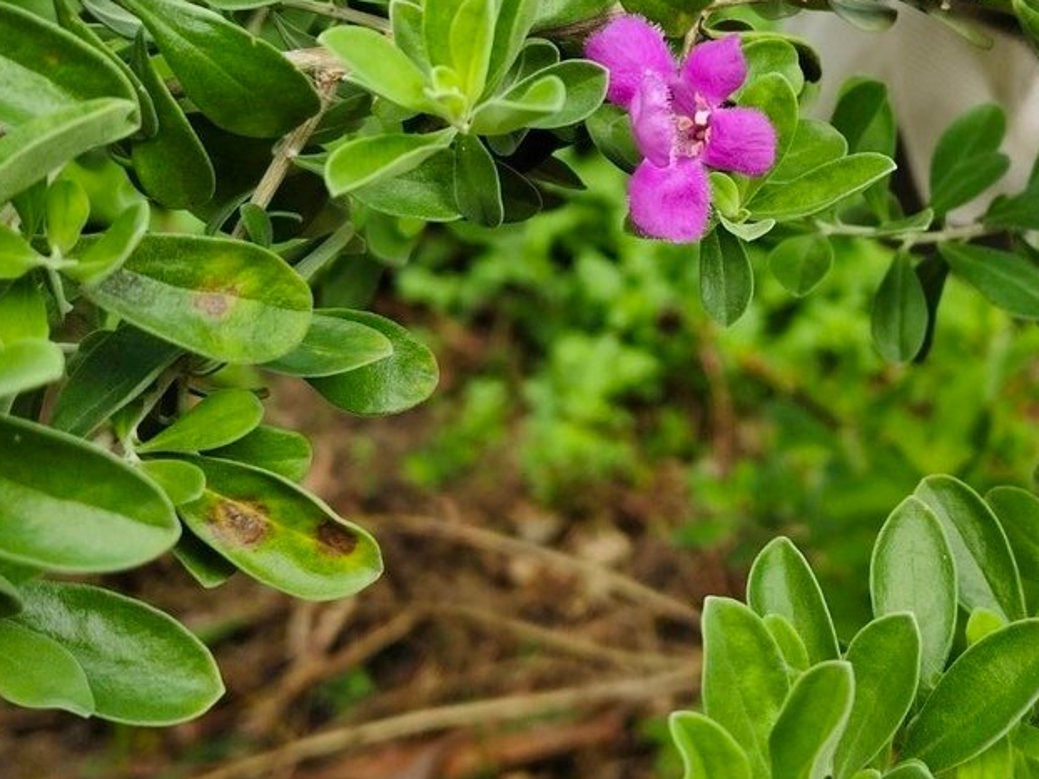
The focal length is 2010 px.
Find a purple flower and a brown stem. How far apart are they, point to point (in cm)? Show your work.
Purple flower: pixel (680, 122), depth ≈ 21.9 cm
Brown stem: pixel (376, 738), depth ≈ 44.6 cm
Offset across the image ≈ 14.3 cm
Depth offset = 44.6 − 21.9 = 22.7 cm
Total distance = √(offset across the image² + depth offset²) = √(14.3² + 22.7²) = 26.8 cm
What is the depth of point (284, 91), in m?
0.21
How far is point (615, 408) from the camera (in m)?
0.52
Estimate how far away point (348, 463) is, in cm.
51.0
